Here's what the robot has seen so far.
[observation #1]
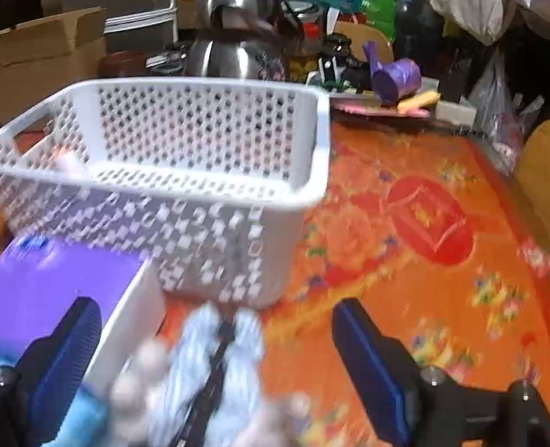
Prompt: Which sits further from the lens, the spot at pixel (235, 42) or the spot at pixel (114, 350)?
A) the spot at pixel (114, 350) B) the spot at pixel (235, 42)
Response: B)

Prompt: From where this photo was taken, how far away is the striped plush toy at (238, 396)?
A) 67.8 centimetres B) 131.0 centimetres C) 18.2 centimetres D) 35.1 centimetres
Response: C)

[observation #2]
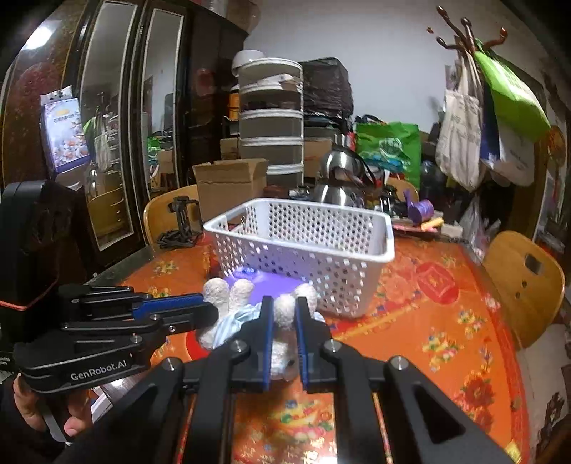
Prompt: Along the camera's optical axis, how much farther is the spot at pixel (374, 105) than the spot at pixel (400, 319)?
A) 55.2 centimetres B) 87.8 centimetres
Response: B)

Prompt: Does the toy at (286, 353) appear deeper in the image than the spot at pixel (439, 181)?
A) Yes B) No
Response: B)

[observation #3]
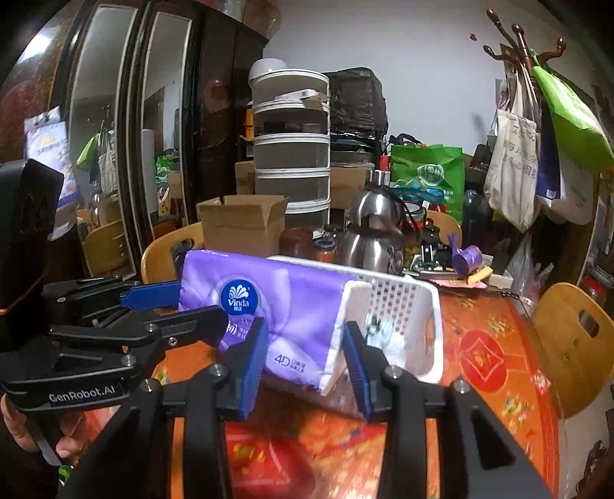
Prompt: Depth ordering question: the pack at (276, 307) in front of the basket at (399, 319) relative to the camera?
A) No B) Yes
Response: B)

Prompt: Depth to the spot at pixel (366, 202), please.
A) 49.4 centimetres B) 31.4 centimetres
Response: A)

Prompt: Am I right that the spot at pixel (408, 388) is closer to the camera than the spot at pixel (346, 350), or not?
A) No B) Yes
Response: B)

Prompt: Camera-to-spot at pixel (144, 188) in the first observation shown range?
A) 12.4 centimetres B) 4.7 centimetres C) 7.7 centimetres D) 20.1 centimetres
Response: D)

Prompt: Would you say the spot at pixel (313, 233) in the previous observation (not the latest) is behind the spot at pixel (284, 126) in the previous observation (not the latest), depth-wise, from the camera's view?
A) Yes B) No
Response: B)

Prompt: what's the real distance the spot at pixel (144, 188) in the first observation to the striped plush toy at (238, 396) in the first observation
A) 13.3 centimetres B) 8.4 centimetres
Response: A)

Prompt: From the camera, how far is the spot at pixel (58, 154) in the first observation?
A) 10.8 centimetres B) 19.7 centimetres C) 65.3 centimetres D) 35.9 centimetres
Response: D)

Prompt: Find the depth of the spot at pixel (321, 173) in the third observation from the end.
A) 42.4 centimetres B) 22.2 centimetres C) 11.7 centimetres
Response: B)

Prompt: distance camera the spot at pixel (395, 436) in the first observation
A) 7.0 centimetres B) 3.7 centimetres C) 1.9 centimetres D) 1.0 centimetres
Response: A)

